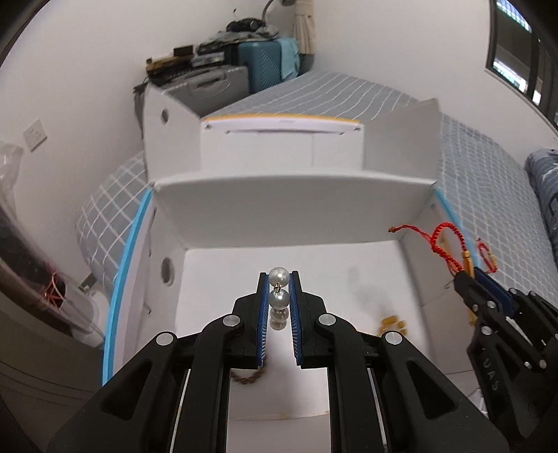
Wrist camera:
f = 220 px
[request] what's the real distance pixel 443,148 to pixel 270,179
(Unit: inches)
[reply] 31.3 in
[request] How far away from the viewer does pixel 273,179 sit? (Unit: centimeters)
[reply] 20.6 cm
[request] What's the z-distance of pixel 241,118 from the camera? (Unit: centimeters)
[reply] 38.9 cm
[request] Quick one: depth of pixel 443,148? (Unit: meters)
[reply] 0.605 m
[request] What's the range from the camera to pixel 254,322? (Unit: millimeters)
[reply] 75 mm
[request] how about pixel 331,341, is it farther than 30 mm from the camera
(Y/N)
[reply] Y
